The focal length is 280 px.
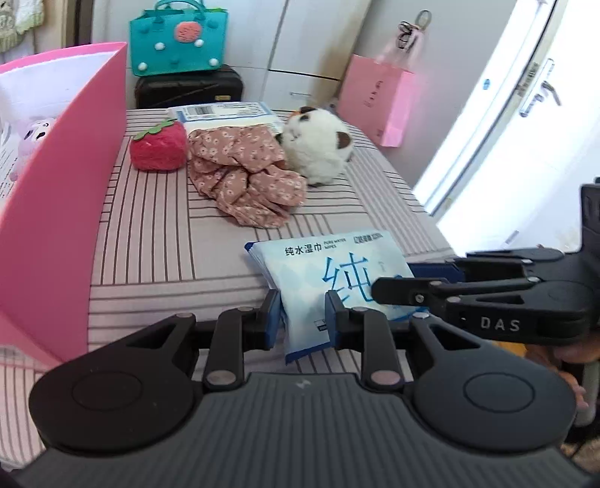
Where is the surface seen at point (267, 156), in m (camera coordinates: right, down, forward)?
(-0.027, -0.060, 0.217)

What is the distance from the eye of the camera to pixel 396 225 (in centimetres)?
28.8

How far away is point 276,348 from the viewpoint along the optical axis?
6.53 inches

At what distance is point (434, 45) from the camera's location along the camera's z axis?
2.062 ft

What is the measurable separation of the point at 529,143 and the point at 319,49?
2.825ft

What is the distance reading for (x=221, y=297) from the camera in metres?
0.178

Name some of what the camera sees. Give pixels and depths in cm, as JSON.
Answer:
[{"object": "pink paper bag", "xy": [379, 100], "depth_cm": 78.8}, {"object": "flat white package", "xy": [225, 113], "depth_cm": 30.4}, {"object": "strawberry plush", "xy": [159, 148], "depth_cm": 21.7}, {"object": "white plush animal", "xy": [319, 145], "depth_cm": 24.3}, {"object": "open pink box", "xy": [64, 188], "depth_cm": 10.6}, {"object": "teal bag", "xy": [178, 41], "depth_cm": 59.7}]

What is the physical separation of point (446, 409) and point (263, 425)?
36mm

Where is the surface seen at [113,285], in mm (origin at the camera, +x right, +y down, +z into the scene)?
(-126, 36, 155)

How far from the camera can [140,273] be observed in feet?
0.553

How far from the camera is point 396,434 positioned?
0.038 m

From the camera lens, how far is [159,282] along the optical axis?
0.557 feet

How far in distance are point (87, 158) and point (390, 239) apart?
232mm

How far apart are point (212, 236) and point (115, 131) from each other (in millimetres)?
150

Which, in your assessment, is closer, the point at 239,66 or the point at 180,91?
the point at 180,91

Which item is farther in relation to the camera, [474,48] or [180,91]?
[180,91]

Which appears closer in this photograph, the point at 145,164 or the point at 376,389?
the point at 376,389

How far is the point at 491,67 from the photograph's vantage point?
1.602ft
